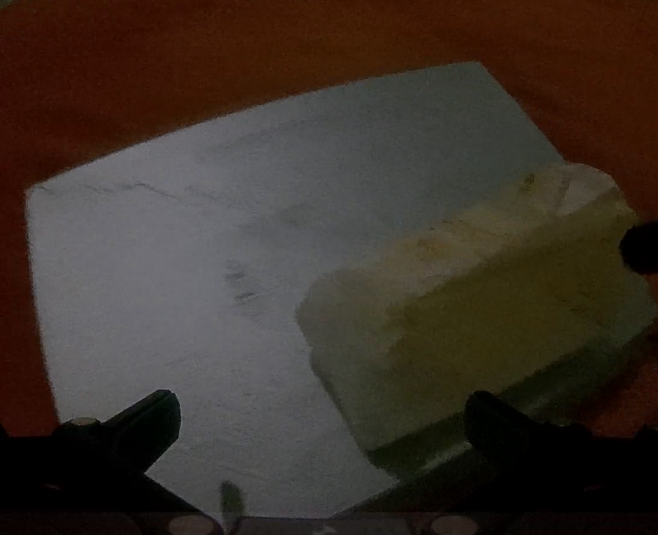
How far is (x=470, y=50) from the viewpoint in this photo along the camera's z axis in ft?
1.212

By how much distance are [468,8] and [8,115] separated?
0.479 meters

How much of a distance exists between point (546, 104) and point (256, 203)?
0.279m

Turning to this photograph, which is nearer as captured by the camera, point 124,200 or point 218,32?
point 124,200

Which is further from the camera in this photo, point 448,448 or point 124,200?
point 124,200

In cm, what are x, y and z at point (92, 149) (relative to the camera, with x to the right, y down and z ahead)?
(-18.1, -9.3, 29.7)

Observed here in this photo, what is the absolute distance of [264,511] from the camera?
17.4 centimetres

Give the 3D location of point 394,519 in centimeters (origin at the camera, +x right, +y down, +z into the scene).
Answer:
(1.0, 3.9, 6.0)

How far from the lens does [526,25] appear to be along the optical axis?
0.404 m

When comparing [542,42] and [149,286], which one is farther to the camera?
[542,42]

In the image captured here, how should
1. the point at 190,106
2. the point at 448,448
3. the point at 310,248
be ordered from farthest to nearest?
the point at 190,106
the point at 310,248
the point at 448,448

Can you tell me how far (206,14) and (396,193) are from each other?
0.950 ft

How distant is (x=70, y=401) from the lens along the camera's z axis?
0.188m

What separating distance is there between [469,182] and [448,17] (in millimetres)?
246

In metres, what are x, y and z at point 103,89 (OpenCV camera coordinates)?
(-0.194, -0.156, 0.327)

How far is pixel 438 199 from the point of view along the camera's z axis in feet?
0.839

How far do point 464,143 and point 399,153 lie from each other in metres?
0.048

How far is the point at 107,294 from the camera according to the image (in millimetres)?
217

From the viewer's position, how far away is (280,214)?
0.244m

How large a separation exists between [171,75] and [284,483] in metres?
0.323

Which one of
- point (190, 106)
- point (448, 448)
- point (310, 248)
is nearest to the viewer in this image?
point (448, 448)

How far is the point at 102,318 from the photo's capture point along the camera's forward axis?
0.691 feet

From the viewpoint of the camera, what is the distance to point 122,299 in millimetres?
216
